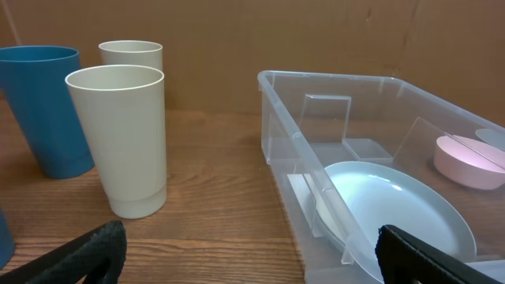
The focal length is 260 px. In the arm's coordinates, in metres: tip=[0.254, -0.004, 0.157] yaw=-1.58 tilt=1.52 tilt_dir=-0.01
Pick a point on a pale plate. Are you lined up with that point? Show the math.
Pale plate: pixel (388, 199)
Where the gripper would land, going straight down: below the image
Gap right in the image ≈ 0.199 m
Gap up in the image ≈ 0.200 m
Image right, in the arm's axes = (cos(yaw), sin(yaw)) = (cos(-1.58), sin(-1.58)) = (-0.009, -1.000)
Image up, in the arm's axes = (-sin(yaw), cos(yaw)) = (1.000, -0.009)
Move = gap right × image right + gap up × image up = 0.199 × (-0.009, -1.000) + 0.200 × (1.000, -0.009) = (0.198, -0.201) m
New position = tip + move = (0.254, -0.004) + (0.198, -0.201) = (0.452, -0.205) m
Distance to move = √(0.198² + (-0.201)²) = 0.282 m
Lined up (within 0.02 m)? 0.282 ≥ 0.02, so no
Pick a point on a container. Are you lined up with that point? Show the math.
Container: pixel (341, 118)
Where the gripper would land, going straight down: below the image
Gap right in the image ≈ 0.178 m
Gap up in the image ≈ 0.389 m
Image right, in the arm's axes = (cos(yaw), sin(yaw)) = (cos(-1.58), sin(-1.58)) = (-0.009, -1.000)
Image up, in the arm's axes = (-sin(yaw), cos(yaw)) = (1.000, -0.009)
Move = gap right × image right + gap up × image up = 0.178 × (-0.009, -1.000) + 0.389 × (1.000, -0.009) = (0.387, -0.182) m
New position = tip + move = (0.254, -0.004) + (0.387, -0.182) = (0.641, -0.186) m
Distance to move = √(0.387² + (-0.182)²) = 0.428 m
Lined up (within 0.02 m)? 0.428 ≥ 0.02, so no
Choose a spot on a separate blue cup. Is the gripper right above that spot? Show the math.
Separate blue cup: pixel (35, 66)
Where the gripper would land, going straight down: below the image
Gap right in the image ≈ -0.239 m
Gap up in the image ≈ 0.215 m
Image right, in the arm's axes = (cos(yaw), sin(yaw)) = (cos(-1.58), sin(-1.58)) = (-0.009, -1.000)
Image up, in the arm's axes = (-sin(yaw), cos(yaw)) = (1.000, -0.009)
Move = gap right × image right + gap up × image up = -0.239 × (-0.009, -1.000) + 0.215 × (1.000, -0.009) = (0.217, 0.237) m
New position = tip + move = (0.254, -0.004) + (0.217, 0.237) = (0.471, 0.233) m
Distance to move = √(0.217² + 0.237²) = 0.321 m
Lined up (within 0.02 m)? 0.321 ≥ 0.02, so no
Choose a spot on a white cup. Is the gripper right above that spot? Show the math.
White cup: pixel (116, 91)
Where the gripper would land, going straight down: below the image
Gap right in the image ≈ -0.120 m
Gap up in the image ≈ 0.149 m
Image right, in the arm's axes = (cos(yaw), sin(yaw)) = (cos(-1.58), sin(-1.58)) = (-0.009, -1.000)
Image up, in the arm's axes = (-sin(yaw), cos(yaw)) = (1.000, -0.009)
Move = gap right × image right + gap up × image up = -0.120 × (-0.009, -1.000) + 0.149 × (1.000, -0.009) = (0.150, 0.119) m
New position = tip + move = (0.254, -0.004) + (0.150, 0.119) = (0.404, 0.115) m
Distance to move = √(0.150² + 0.119²) = 0.191 m
Lined up (within 0.02 m)? 0.191 ≥ 0.02, so no
